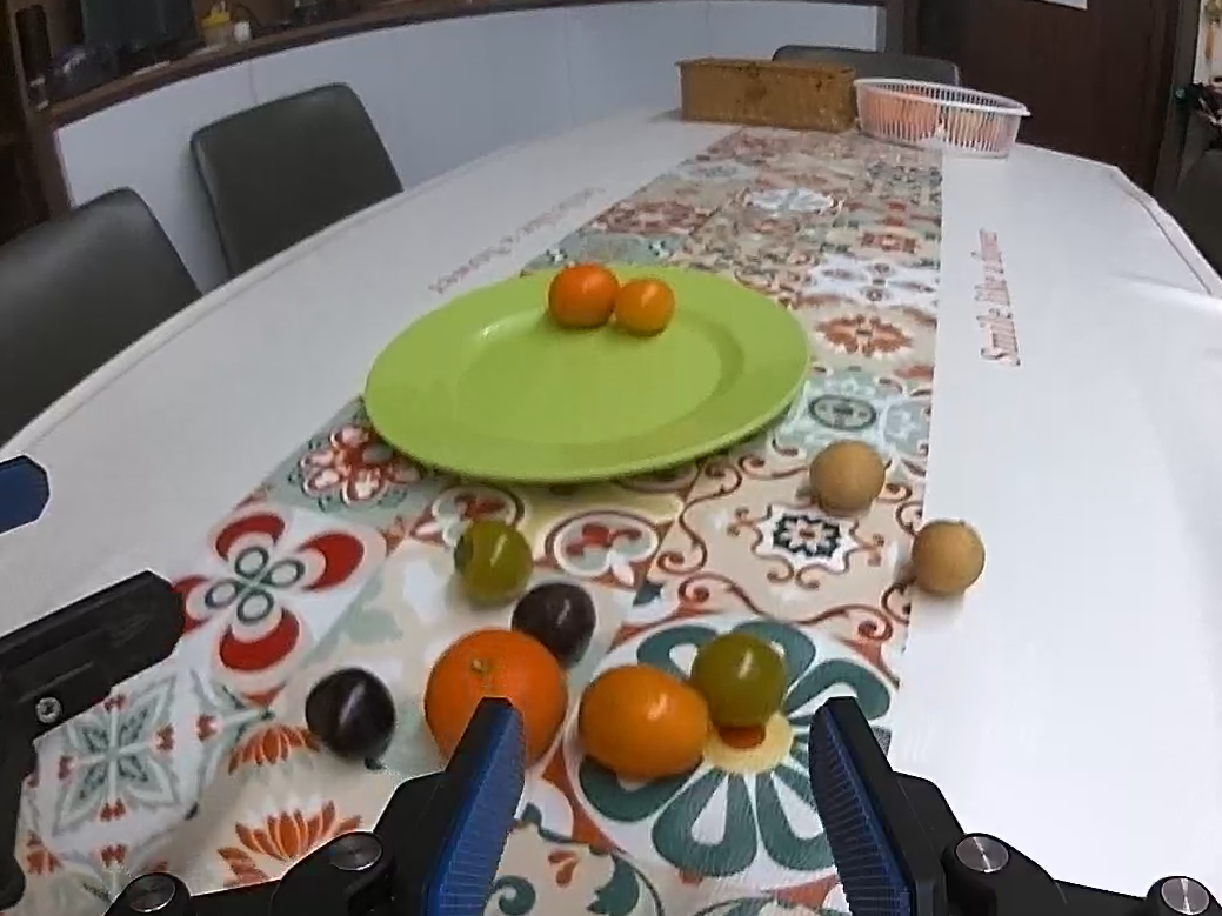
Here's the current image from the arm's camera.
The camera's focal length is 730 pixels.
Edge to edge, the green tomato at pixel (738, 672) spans 2.6 cm.
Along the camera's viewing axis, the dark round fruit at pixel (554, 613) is 21.5 cm out.
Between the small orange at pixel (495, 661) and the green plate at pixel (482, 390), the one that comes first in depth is the small orange.
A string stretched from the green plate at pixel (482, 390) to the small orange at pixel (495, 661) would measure 19.8 cm.
